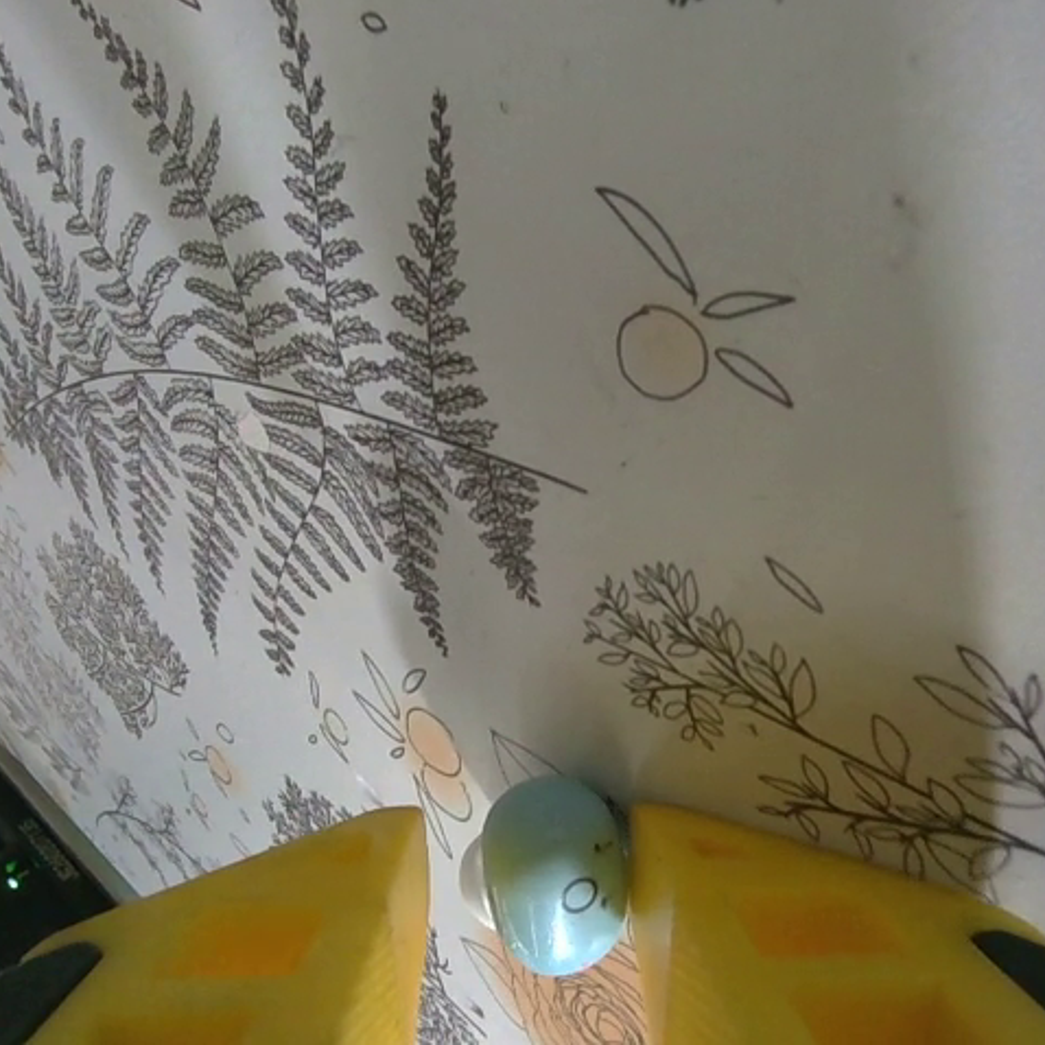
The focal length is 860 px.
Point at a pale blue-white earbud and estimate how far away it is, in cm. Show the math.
Location: (545, 871)
Endpoints: (544, 777), (544, 973)
Size in pixels = 973 − 777 = 196 px
Actual size ≈ 2.1 cm
Distance = focal length × actual size / size in pixels = 860 × 2.1 / 196 = 9.2 cm
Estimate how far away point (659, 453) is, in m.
0.073
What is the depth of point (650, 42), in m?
0.061
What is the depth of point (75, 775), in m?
0.268
